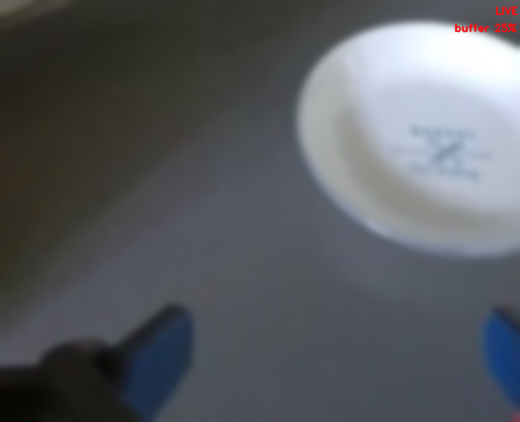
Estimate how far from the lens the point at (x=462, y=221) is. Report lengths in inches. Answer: 11.9 inches
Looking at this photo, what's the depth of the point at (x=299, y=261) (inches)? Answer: 12.1 inches
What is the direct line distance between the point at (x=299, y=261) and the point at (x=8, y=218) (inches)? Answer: 6.7 inches
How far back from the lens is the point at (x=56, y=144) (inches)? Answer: 14.0 inches
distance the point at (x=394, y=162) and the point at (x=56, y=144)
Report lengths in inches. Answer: 8.1 inches
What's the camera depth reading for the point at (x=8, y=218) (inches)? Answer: 12.9 inches
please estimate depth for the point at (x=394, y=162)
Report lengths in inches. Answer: 13.0 inches
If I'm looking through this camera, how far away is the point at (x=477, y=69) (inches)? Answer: 13.8 inches
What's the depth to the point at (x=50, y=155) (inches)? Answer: 13.8 inches
